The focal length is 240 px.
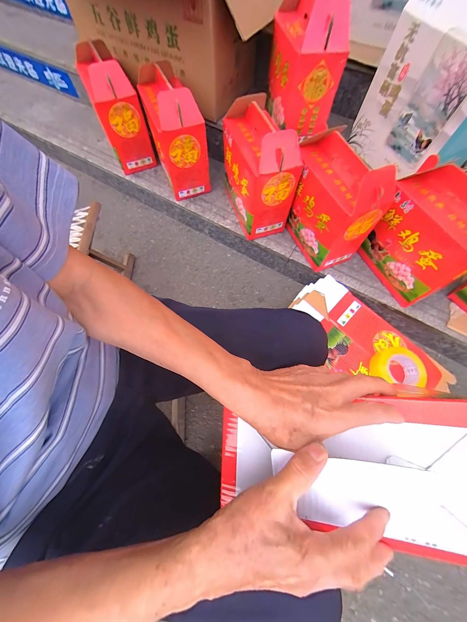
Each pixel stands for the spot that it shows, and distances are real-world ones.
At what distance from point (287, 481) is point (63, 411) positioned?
238mm

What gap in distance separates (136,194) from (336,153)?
0.83m

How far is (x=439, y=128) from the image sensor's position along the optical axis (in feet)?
1.94

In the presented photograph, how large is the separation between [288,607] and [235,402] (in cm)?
20.9

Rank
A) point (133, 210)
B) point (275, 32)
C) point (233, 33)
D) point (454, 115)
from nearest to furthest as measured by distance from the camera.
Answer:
point (454, 115) → point (233, 33) → point (275, 32) → point (133, 210)

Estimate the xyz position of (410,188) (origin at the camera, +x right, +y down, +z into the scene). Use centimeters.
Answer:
(47.2, -32.9, 62.9)

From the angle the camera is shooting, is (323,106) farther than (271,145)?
Yes

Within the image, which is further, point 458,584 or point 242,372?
point 458,584

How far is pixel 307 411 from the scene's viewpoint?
0.743 feet

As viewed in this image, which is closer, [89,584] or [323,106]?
[89,584]

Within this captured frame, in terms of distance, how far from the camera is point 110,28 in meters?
0.81

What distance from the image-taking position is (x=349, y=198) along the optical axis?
606 millimetres

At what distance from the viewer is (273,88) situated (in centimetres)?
83.7

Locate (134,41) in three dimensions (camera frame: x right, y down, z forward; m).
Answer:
(-0.340, -0.926, 0.807)

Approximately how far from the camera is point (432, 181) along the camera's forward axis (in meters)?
0.61

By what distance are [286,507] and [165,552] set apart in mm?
102

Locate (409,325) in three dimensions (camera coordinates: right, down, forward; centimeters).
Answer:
(58.3, 4.7, 78.1)

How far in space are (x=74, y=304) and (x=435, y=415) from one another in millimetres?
391

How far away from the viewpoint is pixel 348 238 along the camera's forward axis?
2.236 feet

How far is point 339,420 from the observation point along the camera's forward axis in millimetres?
221

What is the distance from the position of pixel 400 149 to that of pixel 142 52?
926 millimetres

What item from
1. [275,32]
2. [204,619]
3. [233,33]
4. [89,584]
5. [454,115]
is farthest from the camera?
[275,32]

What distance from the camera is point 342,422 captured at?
0.725 feet
